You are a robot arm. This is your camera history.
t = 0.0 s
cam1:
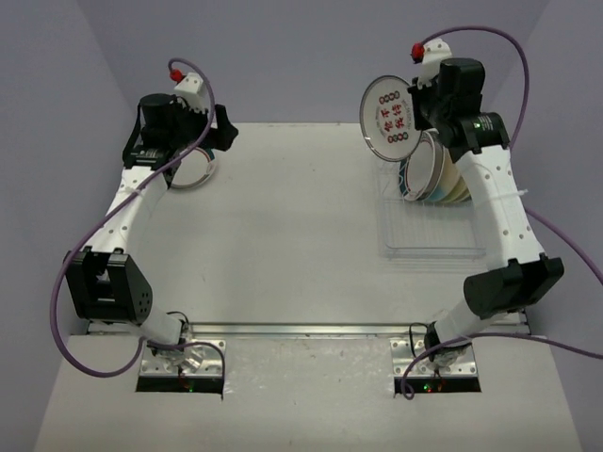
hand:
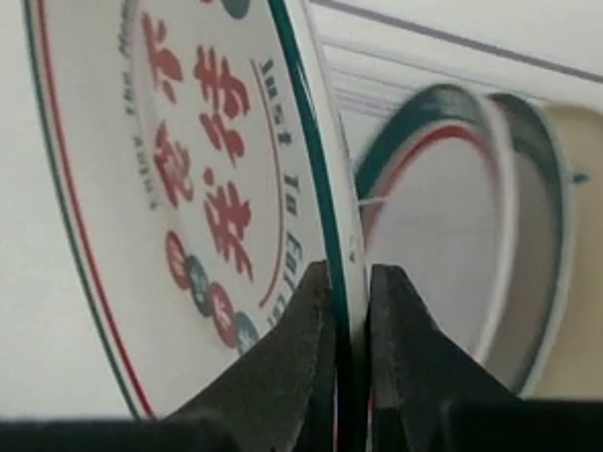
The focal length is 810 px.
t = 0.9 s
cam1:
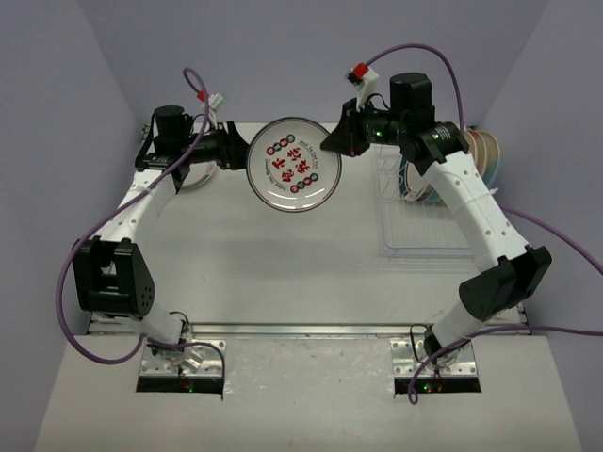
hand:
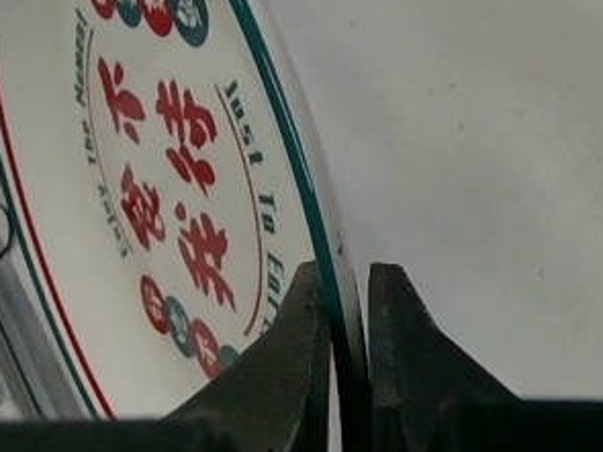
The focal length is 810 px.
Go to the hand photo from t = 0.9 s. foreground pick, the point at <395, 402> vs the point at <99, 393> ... the point at <395, 402>
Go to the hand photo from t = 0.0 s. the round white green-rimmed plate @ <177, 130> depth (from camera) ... 19.3 cm
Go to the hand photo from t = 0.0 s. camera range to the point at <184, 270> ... 21.5 cm
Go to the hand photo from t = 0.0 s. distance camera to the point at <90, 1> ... 20.3 cm
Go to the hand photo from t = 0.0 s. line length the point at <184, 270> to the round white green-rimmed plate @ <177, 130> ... 4.1 cm
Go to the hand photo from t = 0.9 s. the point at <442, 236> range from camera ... 51.2 cm
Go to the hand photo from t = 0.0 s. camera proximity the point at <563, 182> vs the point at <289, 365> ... the point at <289, 365>
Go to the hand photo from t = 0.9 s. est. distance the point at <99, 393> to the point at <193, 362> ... 4.5 cm
